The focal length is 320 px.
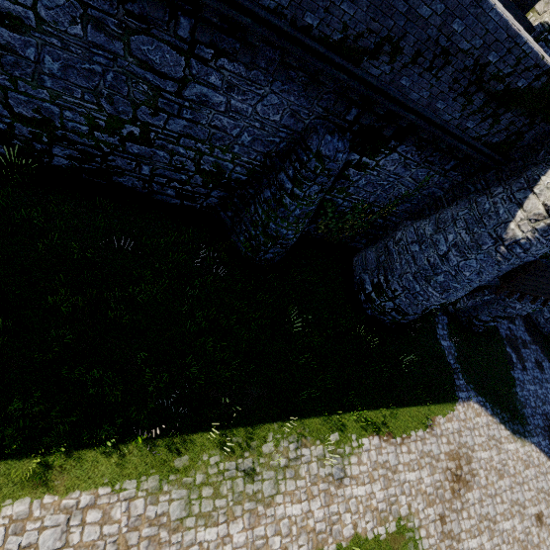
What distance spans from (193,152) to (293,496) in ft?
38.0

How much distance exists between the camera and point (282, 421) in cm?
1117

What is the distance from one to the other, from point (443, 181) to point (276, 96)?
802cm

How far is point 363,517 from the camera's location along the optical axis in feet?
36.7

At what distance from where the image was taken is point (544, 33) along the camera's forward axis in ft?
34.4

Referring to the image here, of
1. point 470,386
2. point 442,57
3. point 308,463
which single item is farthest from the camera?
point 470,386

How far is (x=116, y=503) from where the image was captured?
832 cm

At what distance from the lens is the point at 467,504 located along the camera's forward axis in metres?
13.6

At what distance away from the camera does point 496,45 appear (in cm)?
718

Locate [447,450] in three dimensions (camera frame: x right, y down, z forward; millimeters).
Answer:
(7886, 7954, 14302)

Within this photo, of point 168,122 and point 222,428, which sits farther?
point 222,428

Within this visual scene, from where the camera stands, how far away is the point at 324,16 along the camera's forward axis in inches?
255

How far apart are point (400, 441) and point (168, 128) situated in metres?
14.6

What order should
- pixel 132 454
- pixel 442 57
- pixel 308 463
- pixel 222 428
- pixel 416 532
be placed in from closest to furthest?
pixel 442 57 < pixel 132 454 < pixel 222 428 < pixel 308 463 < pixel 416 532

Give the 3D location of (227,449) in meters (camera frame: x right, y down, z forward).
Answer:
(-1.33, 4.92, 9.22)

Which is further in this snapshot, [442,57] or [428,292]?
[428,292]

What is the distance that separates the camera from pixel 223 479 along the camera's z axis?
9645mm

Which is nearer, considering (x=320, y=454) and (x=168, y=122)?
(x=168, y=122)

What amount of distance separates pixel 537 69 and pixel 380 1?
4966 mm

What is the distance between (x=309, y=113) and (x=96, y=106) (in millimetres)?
5876

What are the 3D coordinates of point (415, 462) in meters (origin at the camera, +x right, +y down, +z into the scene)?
(5.90, 7.77, 13.17)

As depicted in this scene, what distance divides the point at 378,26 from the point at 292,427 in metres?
11.9

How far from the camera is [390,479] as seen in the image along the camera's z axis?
40.3 ft
